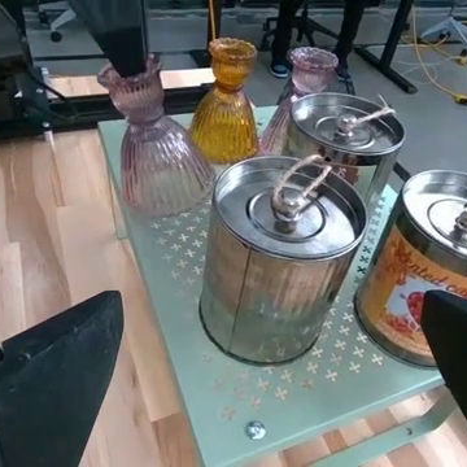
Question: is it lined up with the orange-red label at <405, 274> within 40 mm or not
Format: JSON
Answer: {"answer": false}

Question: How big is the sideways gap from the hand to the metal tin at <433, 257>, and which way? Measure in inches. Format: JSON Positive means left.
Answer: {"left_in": -3.2}

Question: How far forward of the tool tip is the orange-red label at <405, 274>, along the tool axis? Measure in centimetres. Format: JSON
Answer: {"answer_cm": 10.3}

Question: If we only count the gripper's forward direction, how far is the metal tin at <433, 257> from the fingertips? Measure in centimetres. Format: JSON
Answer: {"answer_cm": 9.0}

